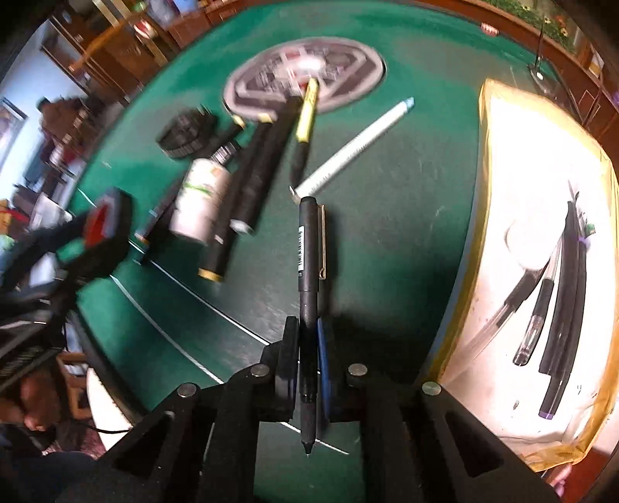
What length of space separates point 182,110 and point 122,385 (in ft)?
1.10

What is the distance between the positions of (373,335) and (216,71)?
39.1 cm

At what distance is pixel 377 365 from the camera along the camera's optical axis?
0.13 metres

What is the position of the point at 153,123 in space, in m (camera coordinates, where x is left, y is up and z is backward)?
(0.227, 0.201, -0.252)

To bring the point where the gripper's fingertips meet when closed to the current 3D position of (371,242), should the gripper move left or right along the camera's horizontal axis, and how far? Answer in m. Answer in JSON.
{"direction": "right", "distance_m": 0.039}

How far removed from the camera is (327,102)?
0.18 metres

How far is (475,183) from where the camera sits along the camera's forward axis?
0.14 meters

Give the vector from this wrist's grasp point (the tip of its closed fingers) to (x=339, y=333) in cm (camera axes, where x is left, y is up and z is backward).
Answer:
(-1.8, -0.8, -0.9)

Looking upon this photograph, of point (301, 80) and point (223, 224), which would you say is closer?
point (223, 224)

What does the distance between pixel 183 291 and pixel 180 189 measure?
89 millimetres

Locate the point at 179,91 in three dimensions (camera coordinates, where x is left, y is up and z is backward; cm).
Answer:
(20.2, 26.5, -26.3)

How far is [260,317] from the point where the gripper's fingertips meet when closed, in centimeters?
3.9

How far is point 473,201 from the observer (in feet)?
0.45

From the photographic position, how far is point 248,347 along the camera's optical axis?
146mm

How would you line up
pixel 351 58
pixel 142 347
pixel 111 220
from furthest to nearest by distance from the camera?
pixel 351 58
pixel 142 347
pixel 111 220

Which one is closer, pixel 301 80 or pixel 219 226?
pixel 219 226

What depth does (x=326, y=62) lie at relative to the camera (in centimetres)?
20.5

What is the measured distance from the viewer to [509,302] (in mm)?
112

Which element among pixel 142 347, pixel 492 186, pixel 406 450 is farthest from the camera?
pixel 142 347

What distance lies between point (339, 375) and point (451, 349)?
0.06 metres

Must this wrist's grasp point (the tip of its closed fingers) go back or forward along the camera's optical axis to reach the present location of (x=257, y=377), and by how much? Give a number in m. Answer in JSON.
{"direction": "back", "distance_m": 0.055}

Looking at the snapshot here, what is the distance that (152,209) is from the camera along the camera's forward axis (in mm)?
199

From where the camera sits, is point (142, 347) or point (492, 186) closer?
point (492, 186)

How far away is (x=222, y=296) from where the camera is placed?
0.521 ft

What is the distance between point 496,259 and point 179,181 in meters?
0.26

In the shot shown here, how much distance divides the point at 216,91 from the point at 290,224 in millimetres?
231

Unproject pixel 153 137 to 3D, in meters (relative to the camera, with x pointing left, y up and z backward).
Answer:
(0.206, 0.163, -0.238)
